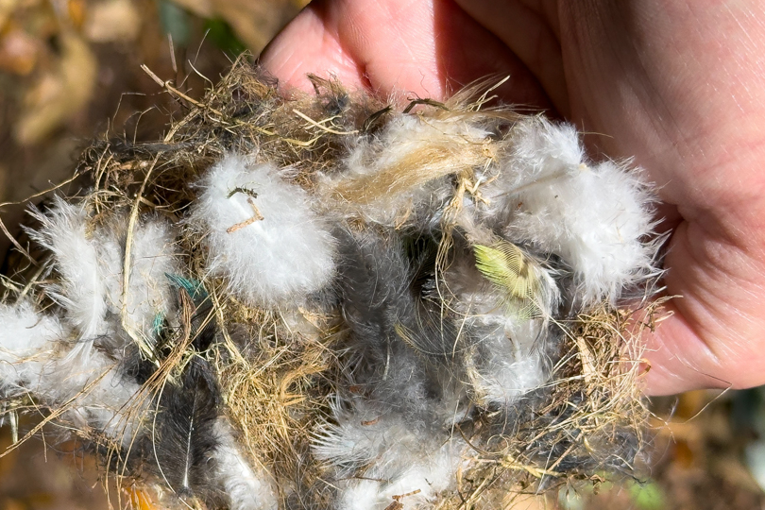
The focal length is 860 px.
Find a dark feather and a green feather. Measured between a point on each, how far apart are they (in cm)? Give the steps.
Dark feather: pixel (382, 326), depth ≈ 14.1 cm
Green feather: pixel (513, 273), depth ≈ 13.3 cm
Gap in the image plane ≈ 2.1 cm
Depth gap = 14.1 − 13.3 = 0.8 cm
Straight-line distance = √(gap in the image plane² + depth gap²) = √(2.1² + 0.8²) = 2.2 cm
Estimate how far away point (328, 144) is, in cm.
14.7
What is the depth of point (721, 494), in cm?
21.6
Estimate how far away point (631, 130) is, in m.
0.142
